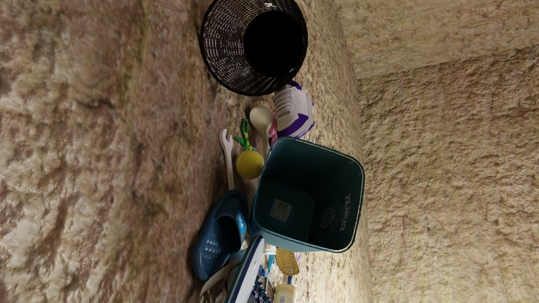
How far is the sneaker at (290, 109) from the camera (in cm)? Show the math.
Opposite edges: (293, 80), (293, 137)
Actual size across the view ≈ 14.5 cm
Size in the image = 137 − 80 = 57 px
Focal length ≈ 390 px
Distance = focal length × actual size / size in the image = 390 × 14.5 / 57 = 99.2 cm
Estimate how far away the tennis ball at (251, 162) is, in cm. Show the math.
Opposite edges: (249, 149), (249, 179)
Actual size across the view ≈ 6.5 cm
Size in the image = 179 − 149 = 30 px
Distance = focal length × actual size / size in the image = 390 × 6.5 / 30 = 84.5 cm
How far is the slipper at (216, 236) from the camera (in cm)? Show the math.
Opposite edges: (242, 192), (201, 281)
Actual size across the view ≈ 18.3 cm
Size in the image = √((242 − 201)² + (281 − 192)²) = 98 px
Distance = focal length × actual size / size in the image = 390 × 18.3 / 98 = 72.8 cm
